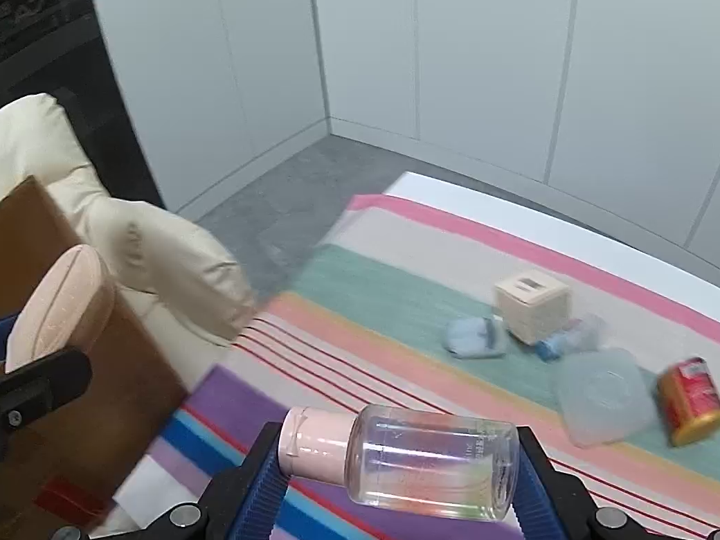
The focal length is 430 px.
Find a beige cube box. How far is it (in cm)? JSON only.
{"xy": [531, 300], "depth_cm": 34.8}
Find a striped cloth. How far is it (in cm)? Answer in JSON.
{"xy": [354, 334], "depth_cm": 40.5}
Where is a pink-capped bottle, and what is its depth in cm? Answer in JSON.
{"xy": [424, 462], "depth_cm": 9.8}
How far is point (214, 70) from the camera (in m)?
1.04
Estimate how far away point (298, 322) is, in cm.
41.7
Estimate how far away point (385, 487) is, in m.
0.10
